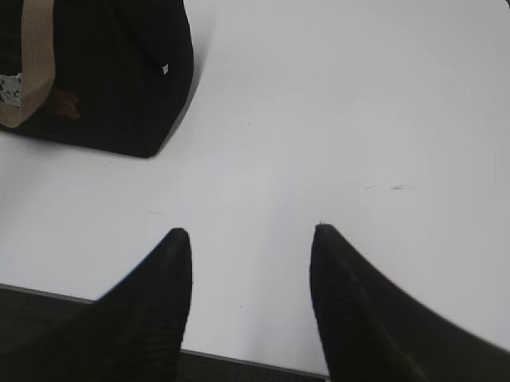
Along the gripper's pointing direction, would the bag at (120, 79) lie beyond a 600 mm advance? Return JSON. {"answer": false}
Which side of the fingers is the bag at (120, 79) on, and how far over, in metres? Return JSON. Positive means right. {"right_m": -0.114}
